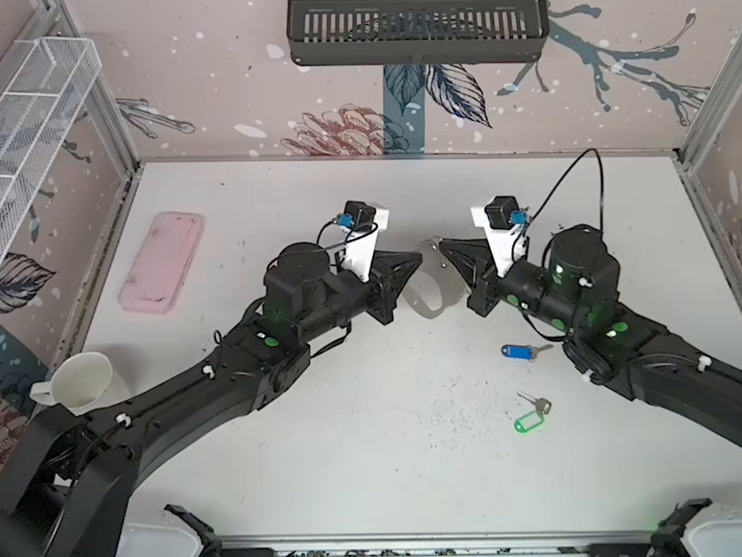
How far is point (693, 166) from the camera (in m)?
1.274
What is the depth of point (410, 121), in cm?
124.0
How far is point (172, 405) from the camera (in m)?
0.509
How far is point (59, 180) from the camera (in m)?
1.035
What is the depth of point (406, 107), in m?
1.216
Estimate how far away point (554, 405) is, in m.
0.894
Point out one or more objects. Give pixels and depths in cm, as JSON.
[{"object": "green tagged key", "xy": [529, 421], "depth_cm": 88.3}, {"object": "white wire mesh shelf", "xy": [23, 120], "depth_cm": 87.9}, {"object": "pink plastic case", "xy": [154, 282], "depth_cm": 103.0}]
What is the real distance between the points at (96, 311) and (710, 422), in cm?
93.9
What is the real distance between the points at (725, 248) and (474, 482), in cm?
69.8
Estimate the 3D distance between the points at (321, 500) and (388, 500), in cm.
9.3
